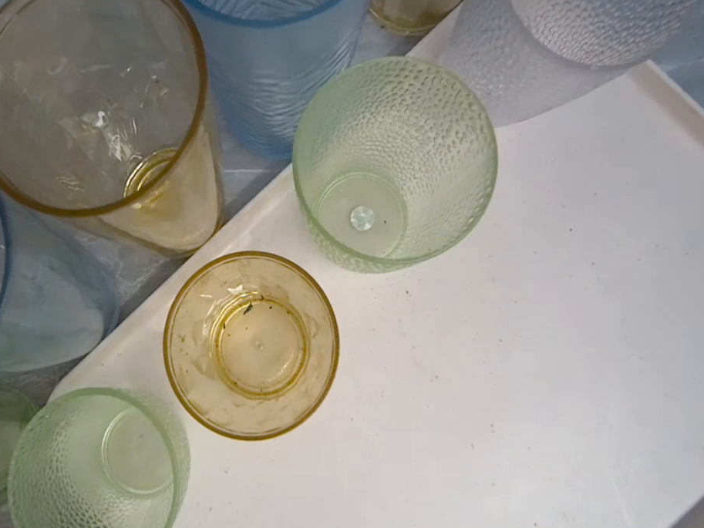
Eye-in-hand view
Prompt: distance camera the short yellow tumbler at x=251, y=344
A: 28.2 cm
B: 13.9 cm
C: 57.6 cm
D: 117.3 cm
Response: A

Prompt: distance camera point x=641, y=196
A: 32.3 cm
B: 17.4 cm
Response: A

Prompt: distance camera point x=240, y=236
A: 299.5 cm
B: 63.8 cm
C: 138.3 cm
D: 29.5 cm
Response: D

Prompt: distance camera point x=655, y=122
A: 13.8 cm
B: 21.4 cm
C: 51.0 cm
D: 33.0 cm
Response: D

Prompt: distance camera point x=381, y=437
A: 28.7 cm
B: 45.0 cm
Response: A

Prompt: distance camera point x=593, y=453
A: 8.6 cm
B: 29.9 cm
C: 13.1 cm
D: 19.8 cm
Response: B

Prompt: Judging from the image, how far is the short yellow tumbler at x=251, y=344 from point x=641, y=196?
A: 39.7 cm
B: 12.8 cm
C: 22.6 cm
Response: C

